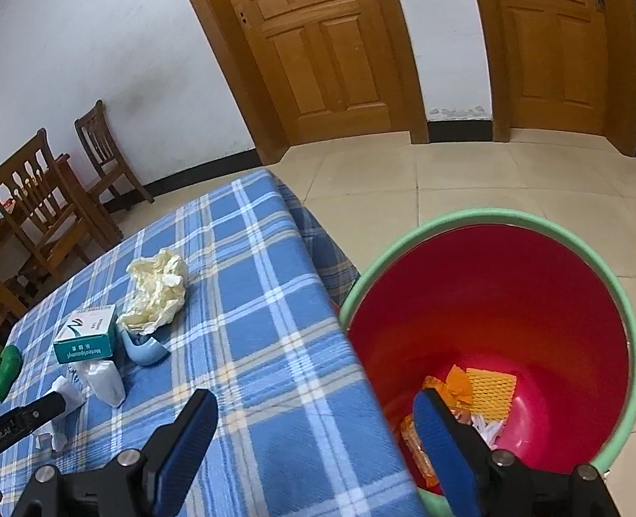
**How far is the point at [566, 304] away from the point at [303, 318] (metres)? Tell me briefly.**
The 3D distance between the point at [566, 304] and the point at [303, 318] comes to 0.244 metres.

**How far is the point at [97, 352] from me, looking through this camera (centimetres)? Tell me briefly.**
The range from the camera to the point at [97, 352] is 19.6 centimetres.

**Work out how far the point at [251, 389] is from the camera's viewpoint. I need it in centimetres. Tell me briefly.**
From where the picture was taken, the point at [251, 389] is about 17.9 centimetres away.

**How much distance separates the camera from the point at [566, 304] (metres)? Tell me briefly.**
The depth of the point at [566, 304] is 0.234 metres.

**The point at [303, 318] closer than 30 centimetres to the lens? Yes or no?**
Yes.

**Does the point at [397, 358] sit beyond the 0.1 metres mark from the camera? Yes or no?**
Yes.

